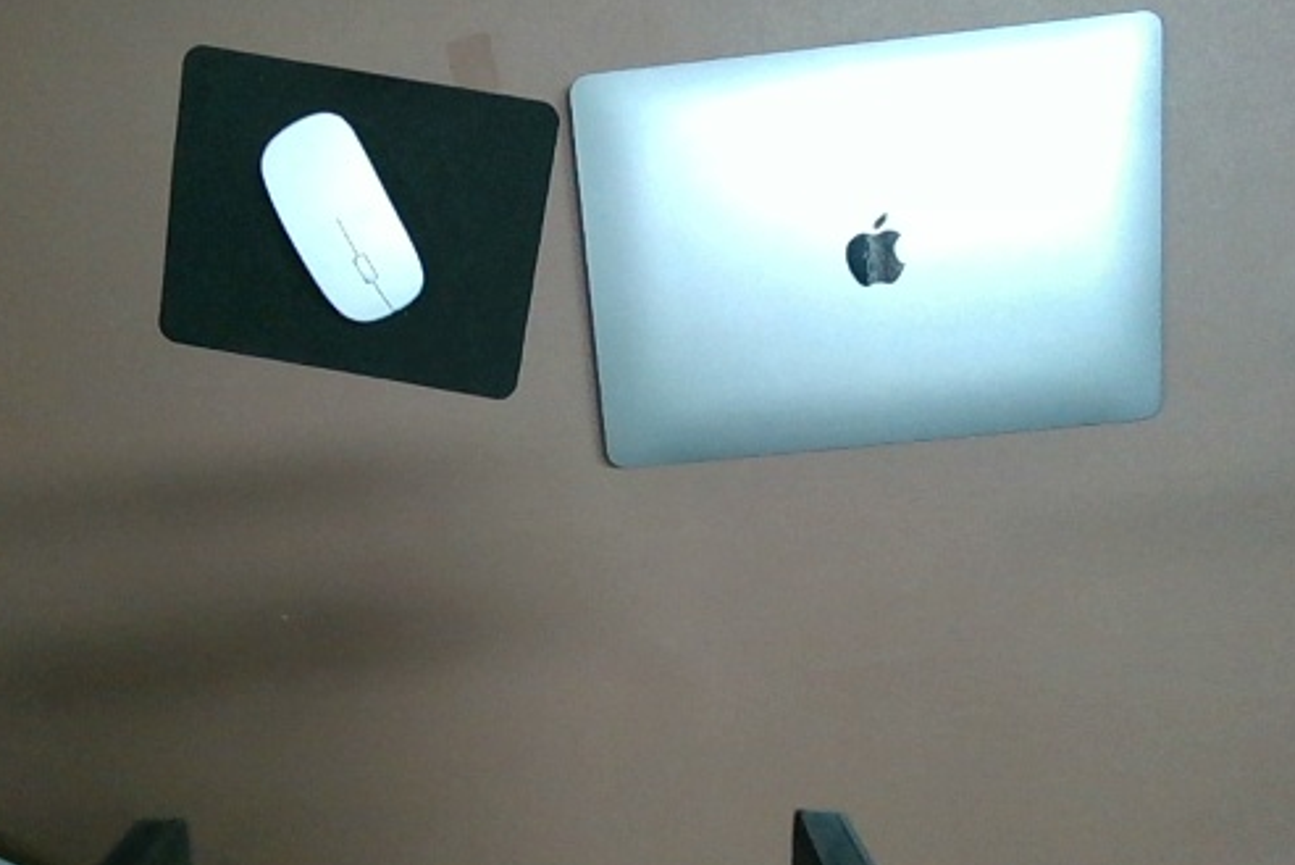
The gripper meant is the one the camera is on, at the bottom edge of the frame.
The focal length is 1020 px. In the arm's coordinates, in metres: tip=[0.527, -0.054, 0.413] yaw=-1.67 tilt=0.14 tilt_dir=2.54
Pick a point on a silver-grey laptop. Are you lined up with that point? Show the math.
Silver-grey laptop: pixel (873, 243)
Where the gripper would land: (594, 408)
Gap right in the picture ~ 0.150 m
Gap up in the picture ~ 0.088 m
Picture right, in the arm's axes = (cos(yaw), sin(yaw)) = (cos(-1.67), sin(-1.67)) = (-0.099, -0.995)
Picture up, in the arm's axes = (-sin(yaw), cos(yaw)) = (0.995, -0.099)
Move = gap right * picture right + gap up * picture up = 0.150 * (-0.099, -0.995) + 0.088 * (0.995, -0.099) = (0.073, -0.158) m
Goal = tip + move = (0.527, -0.054) + (0.073, -0.158) = (0.600, -0.212) m
Distance to move = sqrt(0.073**2 + (-0.158)**2) = 0.174 m
Lined up (within 0.02 m)? 0.174 >= 0.02, so no
